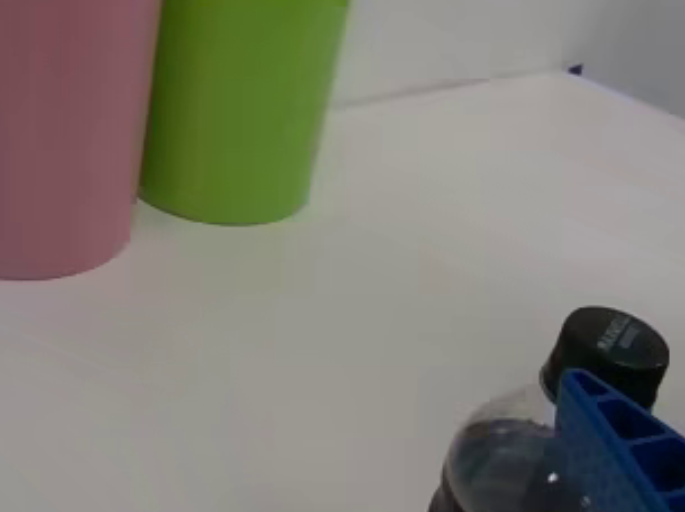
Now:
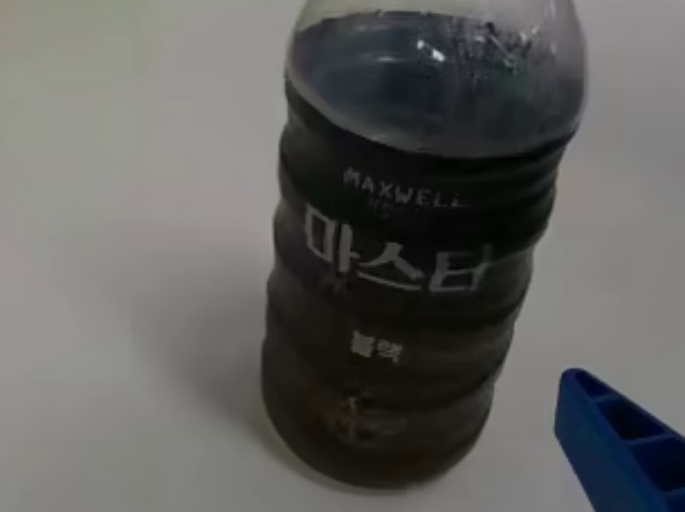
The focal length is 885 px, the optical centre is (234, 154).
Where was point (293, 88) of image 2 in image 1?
[449, 488]
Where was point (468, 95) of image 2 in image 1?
out of view
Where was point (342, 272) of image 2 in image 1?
out of view
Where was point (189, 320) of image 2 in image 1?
out of view
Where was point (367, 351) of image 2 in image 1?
out of view
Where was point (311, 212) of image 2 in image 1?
out of view
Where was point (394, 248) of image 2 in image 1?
out of view
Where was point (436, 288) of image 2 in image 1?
out of view
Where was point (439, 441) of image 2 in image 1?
out of view
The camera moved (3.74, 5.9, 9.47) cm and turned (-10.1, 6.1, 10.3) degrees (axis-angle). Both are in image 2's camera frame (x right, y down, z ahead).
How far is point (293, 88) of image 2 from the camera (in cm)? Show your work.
Same point in image 1: (449, 488)
Lens distortion: small
Without the rotation = (449, 488) rotated by (10.1, -6.1, -10.3) degrees = (383, 283)
Disparity in y = 283 − 88 = 195 px
Pixels from centre = 283 − 154 = 129 px
Depth = (focal length × move down − pixels from centre × move ahead) ÷ disparity = (885 × 5.9 − 129 × 9.47) ÷ 195 = (5221.5 − 1221.63) ÷ 195 = 3999.87 ÷ 195 = 20.5 cm
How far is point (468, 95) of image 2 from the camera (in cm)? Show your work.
Same point in image 1: out of view, so can't triangulate
Depth ≈ 17.9 cm
